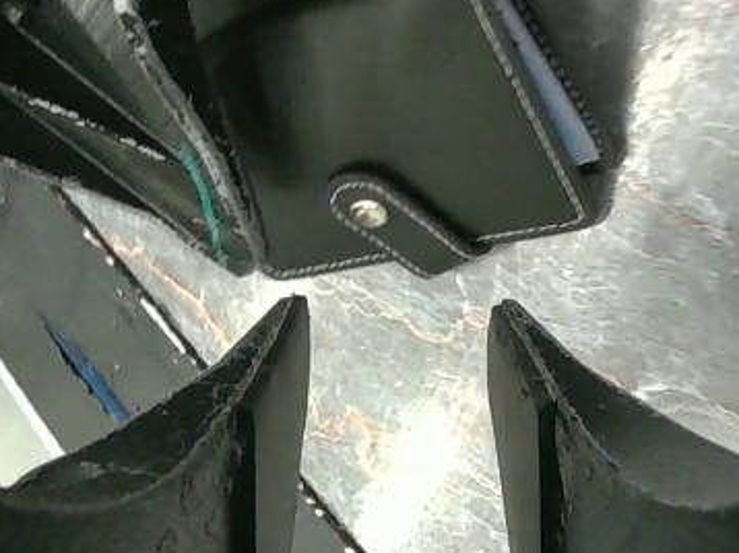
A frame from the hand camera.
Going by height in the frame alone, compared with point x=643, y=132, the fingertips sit lower.
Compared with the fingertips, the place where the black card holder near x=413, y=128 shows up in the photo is higher.
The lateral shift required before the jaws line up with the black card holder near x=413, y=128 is 0.004 metres right.
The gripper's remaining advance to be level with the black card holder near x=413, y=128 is 0.053 metres.
